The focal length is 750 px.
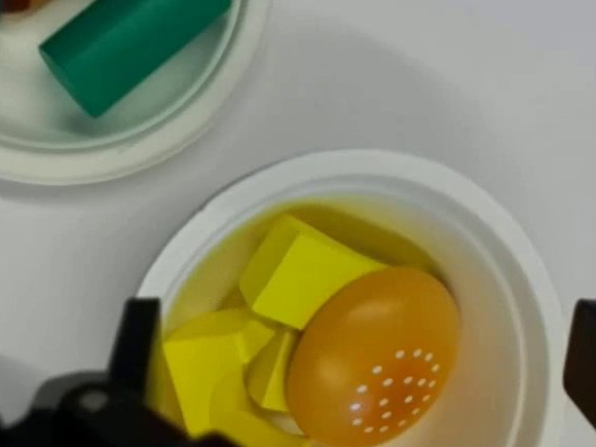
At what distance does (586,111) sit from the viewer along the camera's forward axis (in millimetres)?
333

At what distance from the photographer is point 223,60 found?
0.270 m

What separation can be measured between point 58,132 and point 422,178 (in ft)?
0.417

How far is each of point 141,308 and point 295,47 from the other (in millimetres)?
168

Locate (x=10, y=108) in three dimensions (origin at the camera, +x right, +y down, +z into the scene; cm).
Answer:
(-10.0, -4.0, 25.6)

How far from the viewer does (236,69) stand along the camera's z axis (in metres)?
0.271

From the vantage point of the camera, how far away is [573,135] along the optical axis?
0.332 m

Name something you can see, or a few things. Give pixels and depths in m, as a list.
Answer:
- plate (51,166): 0.252 m

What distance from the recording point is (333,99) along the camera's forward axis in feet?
0.968

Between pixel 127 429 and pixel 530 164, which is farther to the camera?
pixel 530 164

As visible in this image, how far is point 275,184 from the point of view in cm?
22.1

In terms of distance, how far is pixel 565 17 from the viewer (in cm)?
32.7

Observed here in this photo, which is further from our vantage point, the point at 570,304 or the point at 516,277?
the point at 570,304

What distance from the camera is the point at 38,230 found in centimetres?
26.1

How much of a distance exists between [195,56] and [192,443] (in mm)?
201

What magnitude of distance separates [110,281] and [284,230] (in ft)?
0.239

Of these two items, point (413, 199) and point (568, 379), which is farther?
point (413, 199)

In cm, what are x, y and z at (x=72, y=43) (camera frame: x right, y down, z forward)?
(-7.4, -5.9, 24.2)
